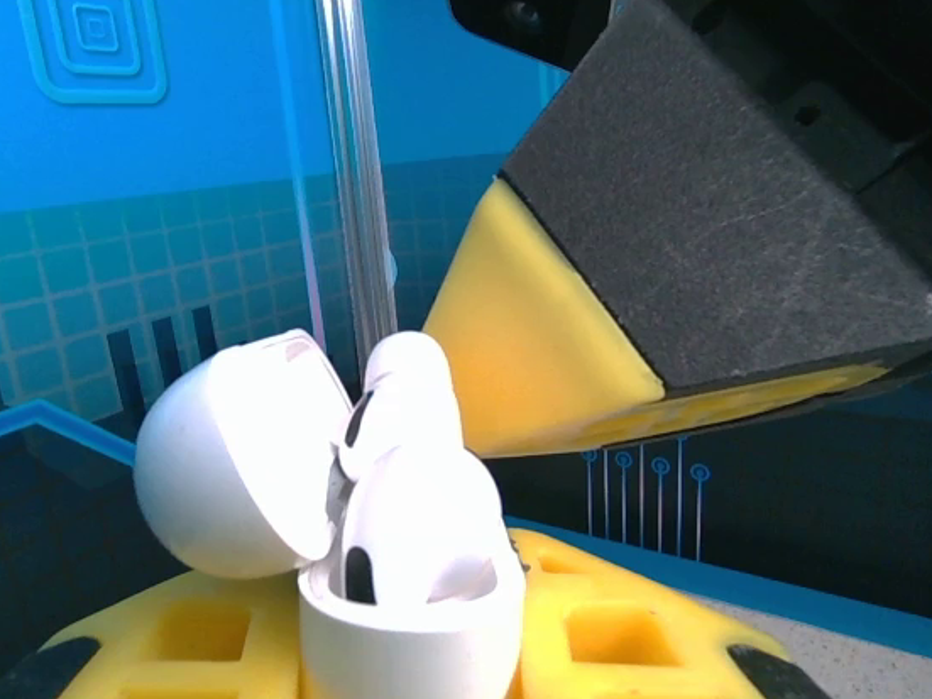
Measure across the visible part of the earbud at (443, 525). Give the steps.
Physical size ≈ 1.7 cm
Edges: (344, 525), (503, 525)
Apparent size = 503 - 344 = 159 px
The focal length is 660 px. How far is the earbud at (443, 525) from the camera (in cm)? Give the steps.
Distance from the camera = focal length × physical size / apparent size = 660 × 1.7 / 159 = 7.1 cm
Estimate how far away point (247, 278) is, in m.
0.655
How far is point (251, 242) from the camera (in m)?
0.656
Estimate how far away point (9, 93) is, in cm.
46.9
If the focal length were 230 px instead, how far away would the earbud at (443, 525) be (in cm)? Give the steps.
Distance from the camera = focal length × physical size / apparent size = 230 × 1.7 / 159 = 2.5 cm
